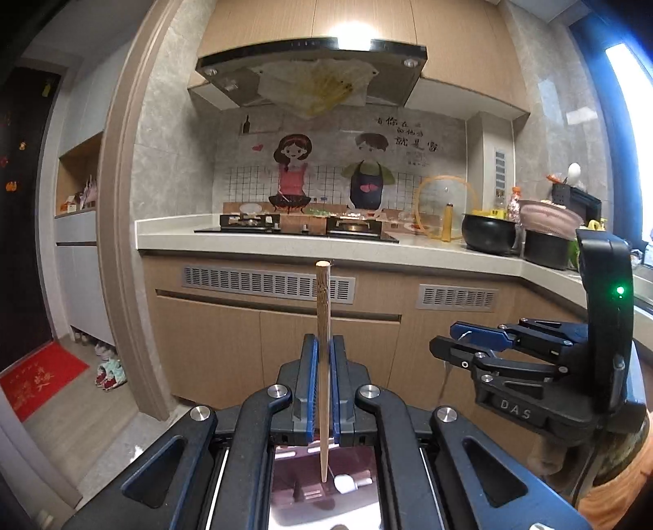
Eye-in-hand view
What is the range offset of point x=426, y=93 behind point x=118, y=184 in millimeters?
254
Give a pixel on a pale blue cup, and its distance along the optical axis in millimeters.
not found
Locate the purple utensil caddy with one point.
x=302, y=477
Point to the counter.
x=261, y=245
